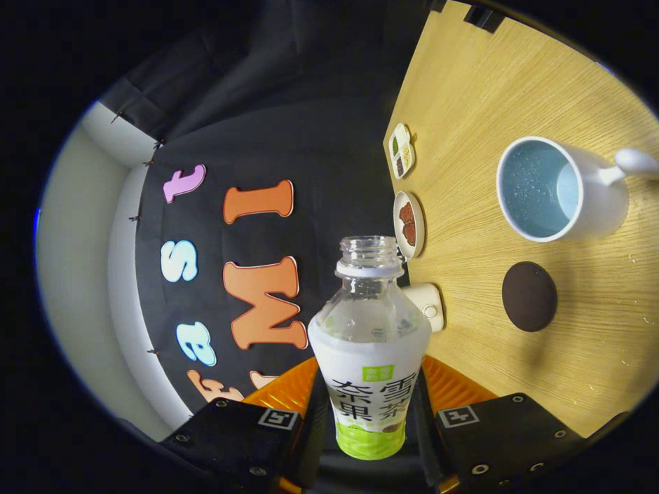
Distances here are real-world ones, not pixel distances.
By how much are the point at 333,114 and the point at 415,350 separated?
3.710 feet

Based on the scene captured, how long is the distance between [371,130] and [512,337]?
98.8 cm

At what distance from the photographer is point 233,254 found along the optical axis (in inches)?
33.11

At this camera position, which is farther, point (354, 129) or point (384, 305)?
point (354, 129)

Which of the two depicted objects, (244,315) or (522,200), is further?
(244,315)

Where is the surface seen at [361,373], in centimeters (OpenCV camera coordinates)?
(1.2, 6.4, 8.8)

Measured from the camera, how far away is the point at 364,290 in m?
0.101

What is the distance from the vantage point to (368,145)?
34.03 inches

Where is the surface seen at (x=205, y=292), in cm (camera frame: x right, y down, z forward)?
(-52.2, 20.2, 83.5)

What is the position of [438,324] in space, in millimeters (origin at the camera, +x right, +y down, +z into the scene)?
(233, 194, 435)

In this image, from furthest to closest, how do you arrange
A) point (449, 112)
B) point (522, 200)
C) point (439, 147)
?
1. point (439, 147)
2. point (449, 112)
3. point (522, 200)

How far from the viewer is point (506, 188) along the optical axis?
0.462 ft

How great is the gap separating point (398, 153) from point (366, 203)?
0.241m

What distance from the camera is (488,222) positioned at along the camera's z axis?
287mm

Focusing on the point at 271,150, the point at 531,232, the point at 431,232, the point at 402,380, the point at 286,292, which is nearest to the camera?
the point at 402,380

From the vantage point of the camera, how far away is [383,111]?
89.3cm

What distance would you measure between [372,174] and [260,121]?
0.683m

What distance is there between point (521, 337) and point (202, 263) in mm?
1026

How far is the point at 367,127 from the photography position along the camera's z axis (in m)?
0.882

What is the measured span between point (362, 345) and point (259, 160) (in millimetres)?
1011

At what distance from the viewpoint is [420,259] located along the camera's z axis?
0.607 m

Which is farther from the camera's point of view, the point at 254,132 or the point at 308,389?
the point at 254,132

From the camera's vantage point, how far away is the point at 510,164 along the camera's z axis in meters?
0.130
